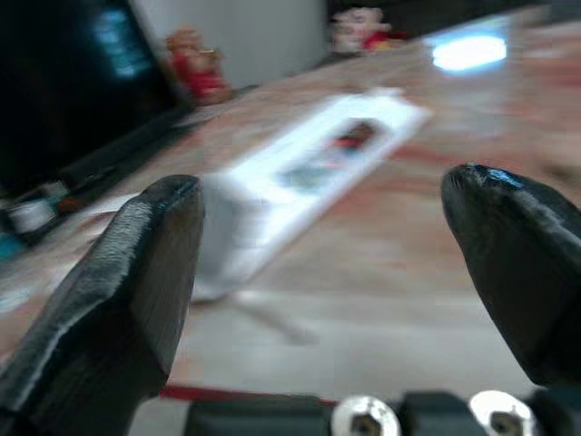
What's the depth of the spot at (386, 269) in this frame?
~0.217 metres
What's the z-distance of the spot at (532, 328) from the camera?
~0.068 metres
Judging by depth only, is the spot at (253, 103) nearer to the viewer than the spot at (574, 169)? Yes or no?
no
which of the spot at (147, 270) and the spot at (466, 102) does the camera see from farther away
the spot at (466, 102)
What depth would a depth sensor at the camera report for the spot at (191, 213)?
~0.086 metres
